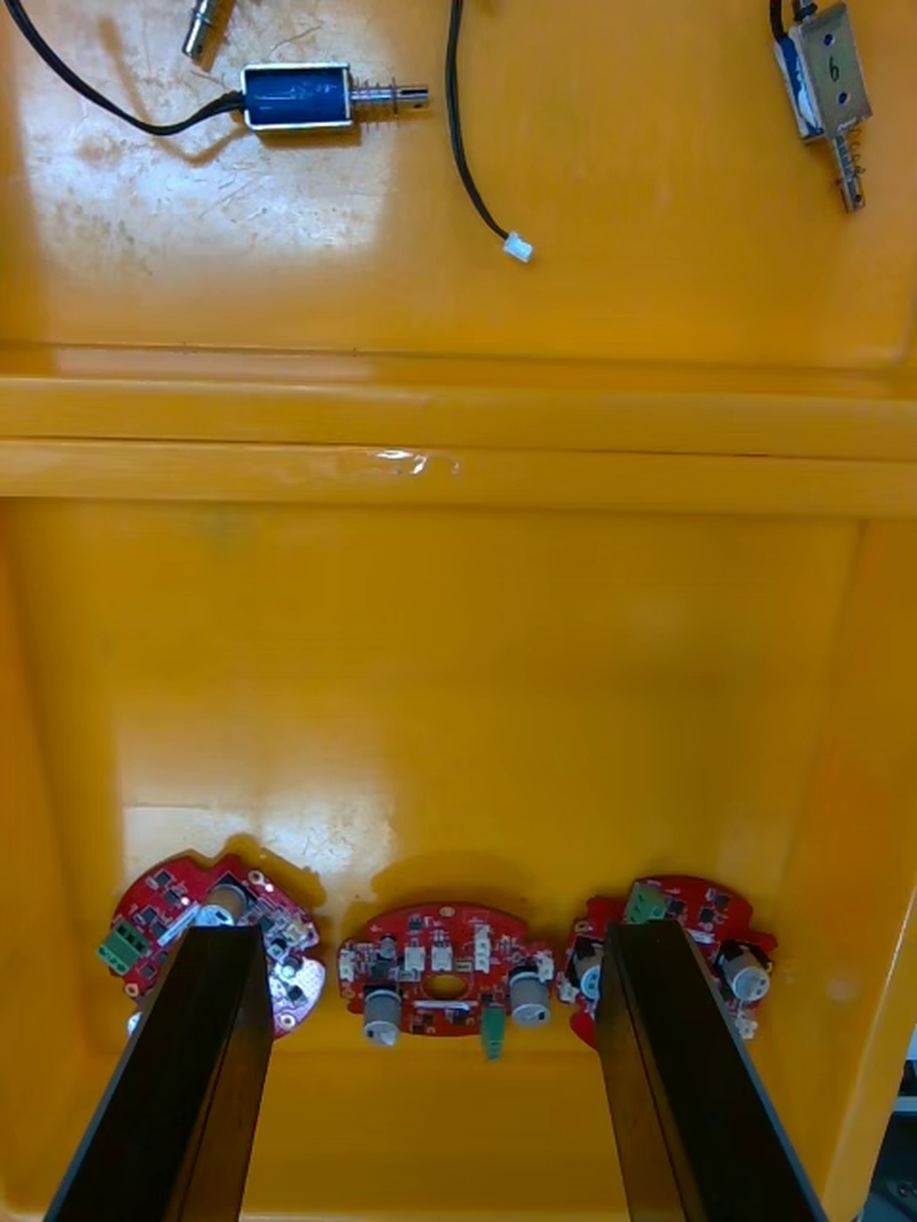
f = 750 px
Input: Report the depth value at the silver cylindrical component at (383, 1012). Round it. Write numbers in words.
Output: Thirty-one centimetres.
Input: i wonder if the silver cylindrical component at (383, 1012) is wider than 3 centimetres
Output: No.
